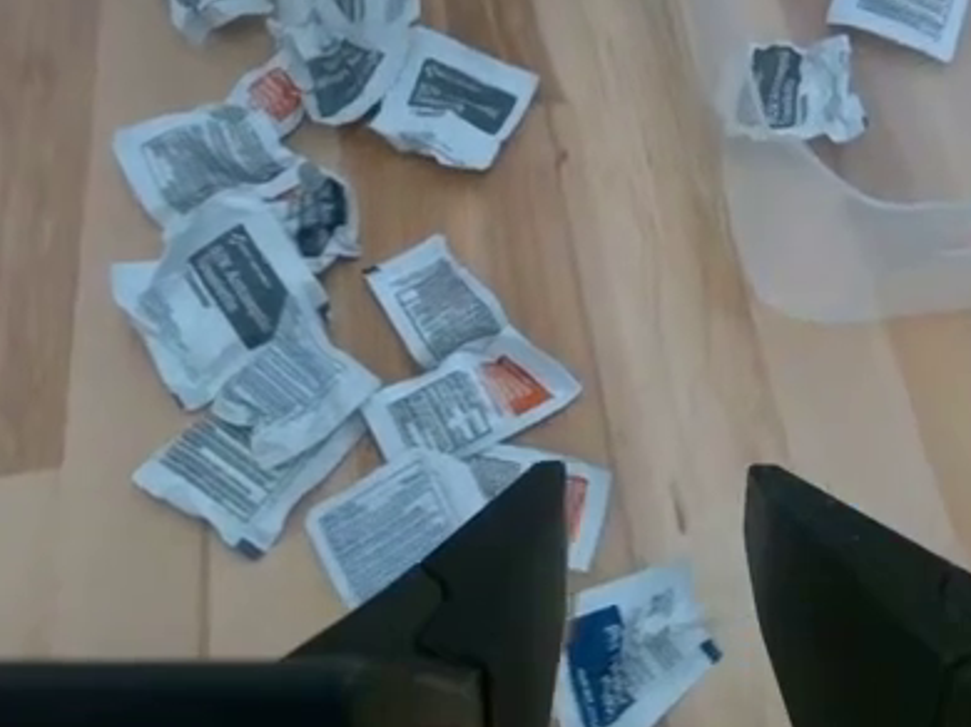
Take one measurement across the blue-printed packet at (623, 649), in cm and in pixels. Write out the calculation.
Physical size ≈ 3.8 cm
Edge pixels: (598, 589), (655, 722)
Size in the image = √((655 - 598)² + (722 - 589)²) = 145 px
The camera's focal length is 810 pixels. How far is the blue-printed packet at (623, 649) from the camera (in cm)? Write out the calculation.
Depth = focal length · physical size / size in the image = 810 · 3.8 / 145 = 21.2 cm
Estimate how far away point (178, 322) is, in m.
0.249
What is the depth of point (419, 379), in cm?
25.3
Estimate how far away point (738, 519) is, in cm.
24.2
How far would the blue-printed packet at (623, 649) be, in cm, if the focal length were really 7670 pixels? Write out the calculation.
Depth = focal length · physical size / size in the image = 7670 · 3.8 / 145 = 201.0 cm
